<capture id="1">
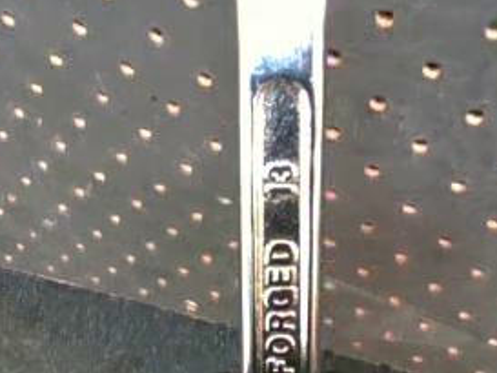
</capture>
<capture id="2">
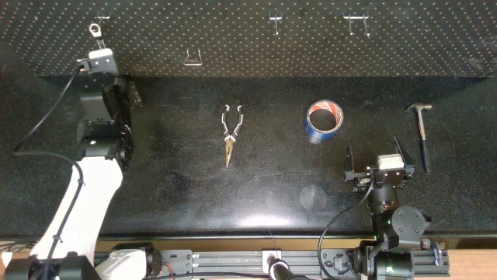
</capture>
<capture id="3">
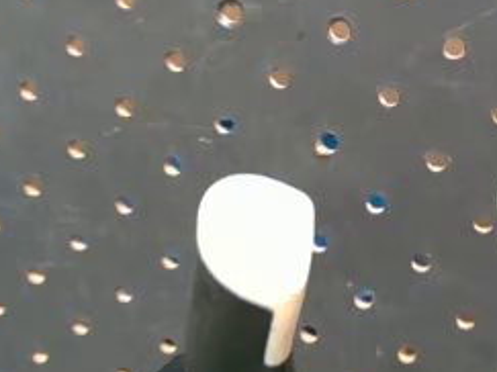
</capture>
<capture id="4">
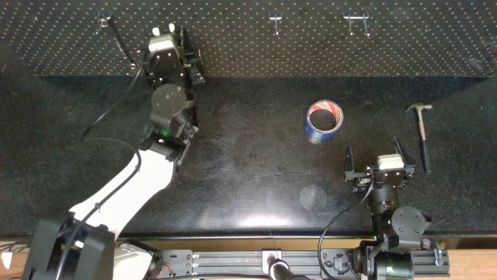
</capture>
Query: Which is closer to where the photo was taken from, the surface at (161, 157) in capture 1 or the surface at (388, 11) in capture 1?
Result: The surface at (388, 11) in capture 1.
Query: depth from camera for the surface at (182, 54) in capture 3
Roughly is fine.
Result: Somewhere near 7 inches.
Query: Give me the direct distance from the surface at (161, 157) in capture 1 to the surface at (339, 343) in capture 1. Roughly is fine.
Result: I'd say 5 inches.
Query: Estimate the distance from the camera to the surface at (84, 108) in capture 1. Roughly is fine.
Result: Maybe 8 inches.
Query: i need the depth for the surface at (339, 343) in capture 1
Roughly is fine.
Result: Estimated at 10 inches.
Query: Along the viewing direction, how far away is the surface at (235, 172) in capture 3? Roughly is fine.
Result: I'd estimate 7 inches.
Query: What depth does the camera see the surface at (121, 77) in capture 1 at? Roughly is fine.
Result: 8 inches from the camera.
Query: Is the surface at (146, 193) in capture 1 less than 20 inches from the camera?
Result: yes
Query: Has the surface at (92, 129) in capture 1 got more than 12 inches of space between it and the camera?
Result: no
